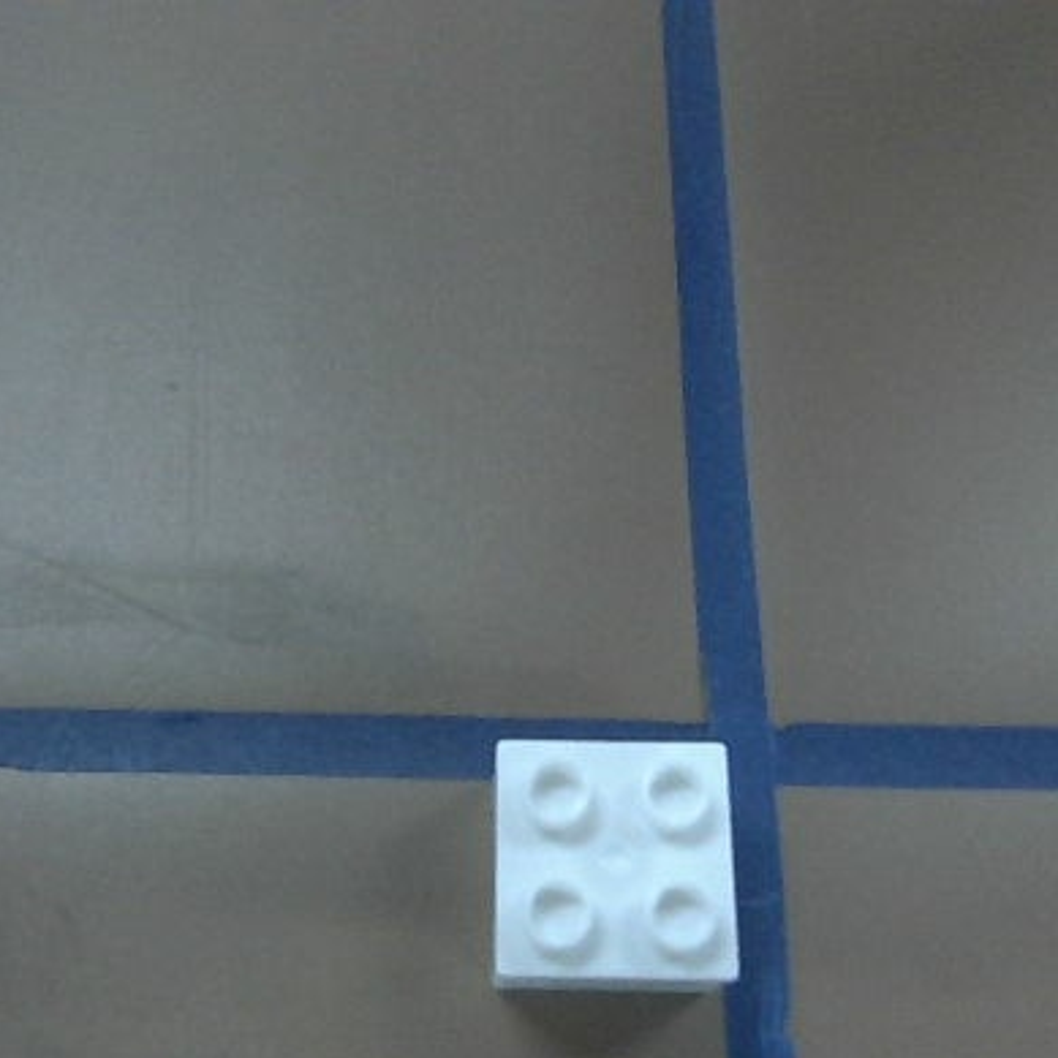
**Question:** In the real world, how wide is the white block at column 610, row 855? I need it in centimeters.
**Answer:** 3.2 cm.

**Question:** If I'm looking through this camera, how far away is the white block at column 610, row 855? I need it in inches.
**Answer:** 6.6 in.

